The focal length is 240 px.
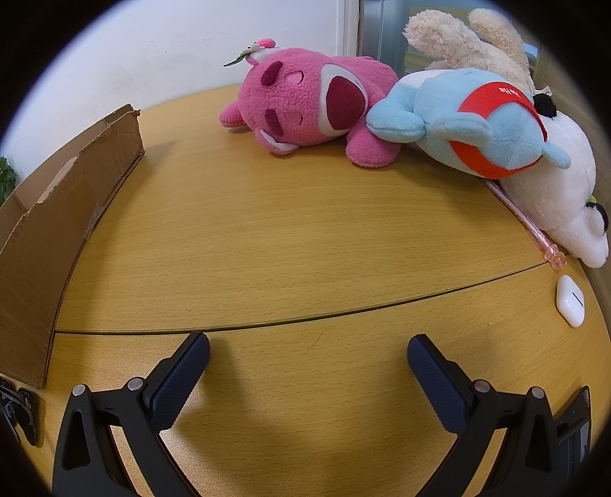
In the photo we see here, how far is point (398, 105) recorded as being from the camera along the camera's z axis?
0.170 meters

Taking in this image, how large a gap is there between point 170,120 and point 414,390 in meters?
0.527

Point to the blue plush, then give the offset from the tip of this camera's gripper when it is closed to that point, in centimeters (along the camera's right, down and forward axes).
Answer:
[477, 130], offset (12.5, -13.6, -1.1)

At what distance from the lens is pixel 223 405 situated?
0.093 m

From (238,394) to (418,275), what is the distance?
12.2cm

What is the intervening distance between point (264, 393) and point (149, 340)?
0.074 m

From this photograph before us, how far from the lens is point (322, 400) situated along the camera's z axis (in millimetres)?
96

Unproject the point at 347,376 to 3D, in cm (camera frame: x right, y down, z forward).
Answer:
(2.0, 5.4, 10.3)

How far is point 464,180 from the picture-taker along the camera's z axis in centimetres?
20.3

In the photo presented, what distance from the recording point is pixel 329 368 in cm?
10.5

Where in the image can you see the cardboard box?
(57, 214)

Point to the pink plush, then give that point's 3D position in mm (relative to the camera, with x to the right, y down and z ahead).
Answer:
(306, 103), at (-1, -142, 173)

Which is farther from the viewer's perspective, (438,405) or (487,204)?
(487,204)

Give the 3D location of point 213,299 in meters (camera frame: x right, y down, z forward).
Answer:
(-0.053, 0.019, 0.125)

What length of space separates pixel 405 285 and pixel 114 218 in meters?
0.251

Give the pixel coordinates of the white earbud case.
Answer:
[570,301]

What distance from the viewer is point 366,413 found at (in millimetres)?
92

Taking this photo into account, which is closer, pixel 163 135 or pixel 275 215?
pixel 275 215

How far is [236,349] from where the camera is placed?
0.362 ft

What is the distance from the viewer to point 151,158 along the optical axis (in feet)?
0.777

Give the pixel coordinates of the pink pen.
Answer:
(527, 226)

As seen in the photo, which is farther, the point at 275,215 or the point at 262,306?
the point at 275,215
